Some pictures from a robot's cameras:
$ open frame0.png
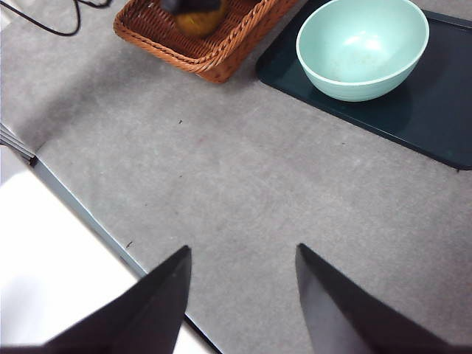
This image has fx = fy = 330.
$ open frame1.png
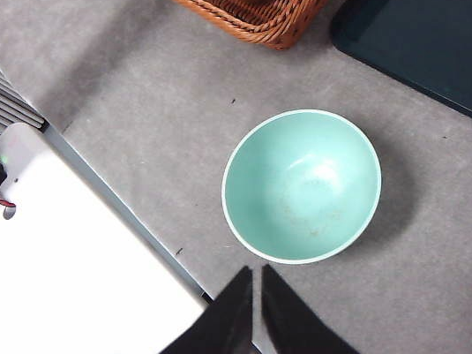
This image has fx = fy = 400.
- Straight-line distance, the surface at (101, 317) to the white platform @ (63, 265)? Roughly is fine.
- 74 mm or so.
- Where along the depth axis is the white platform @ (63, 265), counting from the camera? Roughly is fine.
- Estimated at 415 mm.
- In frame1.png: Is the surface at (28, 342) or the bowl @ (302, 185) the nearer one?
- The bowl @ (302, 185) is closer.
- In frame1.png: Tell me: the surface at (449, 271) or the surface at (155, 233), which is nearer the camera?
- The surface at (449, 271) is closest.
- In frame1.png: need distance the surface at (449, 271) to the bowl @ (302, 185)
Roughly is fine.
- approx 128 mm
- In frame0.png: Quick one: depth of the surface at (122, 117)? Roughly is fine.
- Looks like 445 mm.
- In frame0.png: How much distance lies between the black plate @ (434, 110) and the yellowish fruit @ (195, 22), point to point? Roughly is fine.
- ~294 mm
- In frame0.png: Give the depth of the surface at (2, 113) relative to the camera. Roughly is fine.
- Depth: 521 mm.
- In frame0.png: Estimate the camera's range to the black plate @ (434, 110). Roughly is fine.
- Roughly 325 mm from the viewpoint.
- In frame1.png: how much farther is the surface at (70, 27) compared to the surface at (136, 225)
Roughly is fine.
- Roughly 135 mm.
